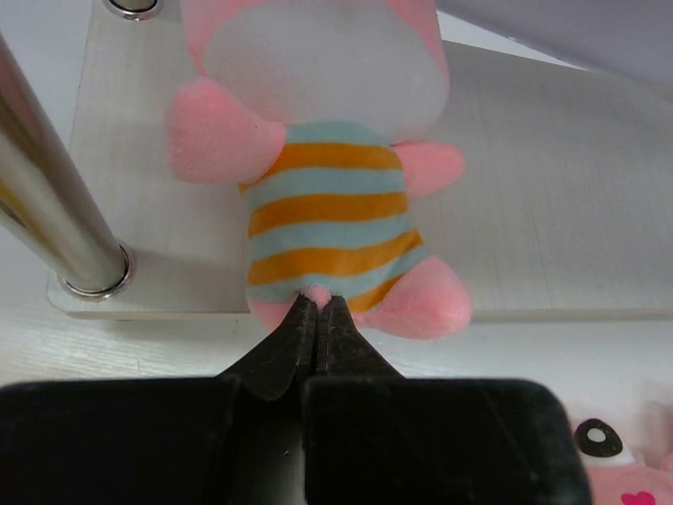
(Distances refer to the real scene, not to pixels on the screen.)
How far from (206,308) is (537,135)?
0.250 meters

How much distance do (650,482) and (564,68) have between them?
0.289 meters

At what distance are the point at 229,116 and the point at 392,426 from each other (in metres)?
0.121

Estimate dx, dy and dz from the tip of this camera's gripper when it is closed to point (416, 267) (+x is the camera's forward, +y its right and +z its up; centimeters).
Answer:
(1.2, 3.6, 1.3)

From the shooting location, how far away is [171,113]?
0.122 metres

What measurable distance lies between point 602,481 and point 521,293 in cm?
12.2

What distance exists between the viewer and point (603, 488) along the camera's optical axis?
237 millimetres

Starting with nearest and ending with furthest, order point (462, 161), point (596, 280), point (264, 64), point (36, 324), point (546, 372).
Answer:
point (264, 64) < point (462, 161) < point (36, 324) < point (596, 280) < point (546, 372)

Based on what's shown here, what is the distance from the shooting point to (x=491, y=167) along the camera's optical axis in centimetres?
26.6

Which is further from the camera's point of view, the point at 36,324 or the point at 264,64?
the point at 36,324

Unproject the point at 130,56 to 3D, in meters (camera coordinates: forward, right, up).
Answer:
(0.216, -0.111, 0.107)

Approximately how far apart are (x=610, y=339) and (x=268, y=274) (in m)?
0.317

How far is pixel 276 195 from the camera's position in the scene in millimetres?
148

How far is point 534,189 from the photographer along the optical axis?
271 mm

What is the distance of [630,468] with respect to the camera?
0.243 m

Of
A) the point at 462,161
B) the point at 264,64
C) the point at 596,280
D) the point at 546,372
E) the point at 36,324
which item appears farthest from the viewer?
the point at 546,372

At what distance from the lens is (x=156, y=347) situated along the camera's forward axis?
23.5cm

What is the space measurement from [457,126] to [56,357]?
273mm

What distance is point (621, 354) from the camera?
334 millimetres

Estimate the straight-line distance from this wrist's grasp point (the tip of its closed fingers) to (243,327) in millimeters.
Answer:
119

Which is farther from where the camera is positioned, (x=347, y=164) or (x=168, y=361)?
(x=168, y=361)

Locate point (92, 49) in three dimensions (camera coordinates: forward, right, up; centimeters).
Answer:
(21.1, -12.8, 10.8)

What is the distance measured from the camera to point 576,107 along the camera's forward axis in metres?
0.309

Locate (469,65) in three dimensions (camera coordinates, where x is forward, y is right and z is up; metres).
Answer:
(0.287, 0.092, 0.136)

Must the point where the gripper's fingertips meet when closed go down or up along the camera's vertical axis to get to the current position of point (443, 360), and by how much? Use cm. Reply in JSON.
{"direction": "down", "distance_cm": 5.4}

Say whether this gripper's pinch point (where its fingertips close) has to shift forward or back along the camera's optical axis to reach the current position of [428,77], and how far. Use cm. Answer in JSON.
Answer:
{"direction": "forward", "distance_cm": 1.9}

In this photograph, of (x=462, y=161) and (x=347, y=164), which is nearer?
(x=347, y=164)
